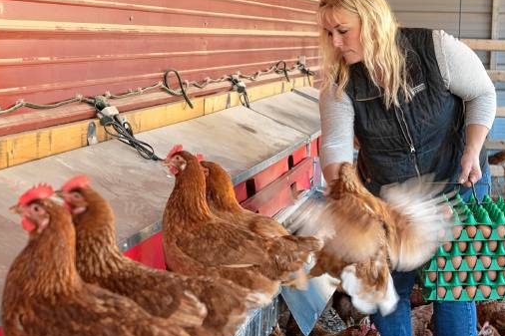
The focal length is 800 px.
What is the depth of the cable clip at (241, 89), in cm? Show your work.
Edge pixels: (233, 74), (248, 107)
Real size ~ 26.3 cm
Size in the image = sqrt((248 - 233)**2 + (107 - 74)**2) = 36 px
Depth = focal length * real size / size in the image = 800 * 26.3 / 36 = 584.4 cm
